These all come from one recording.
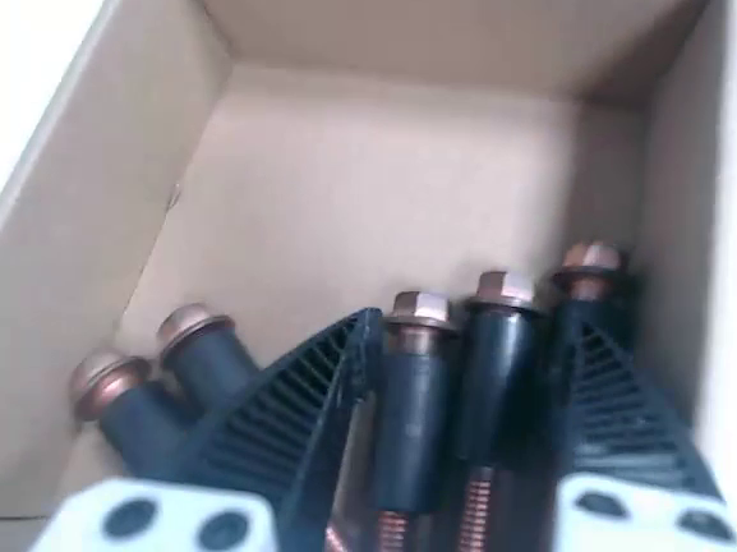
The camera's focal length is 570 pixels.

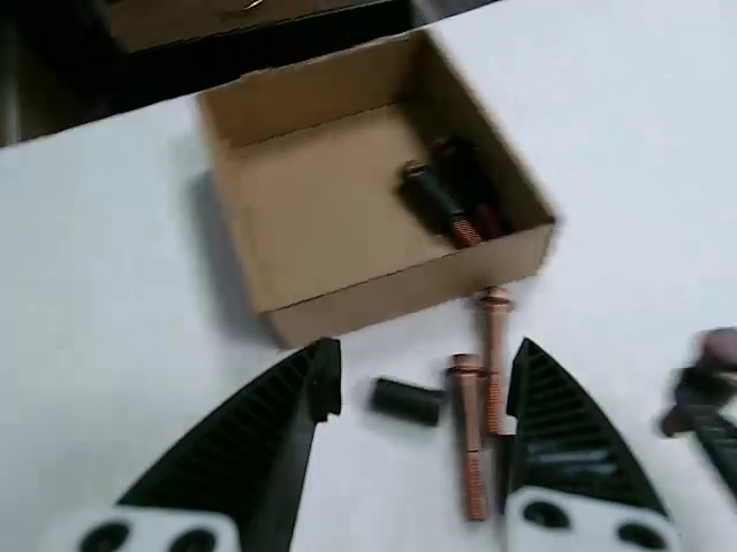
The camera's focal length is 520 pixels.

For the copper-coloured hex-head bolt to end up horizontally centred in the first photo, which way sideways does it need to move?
Right.

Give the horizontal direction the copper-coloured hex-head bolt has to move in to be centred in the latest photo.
Left.

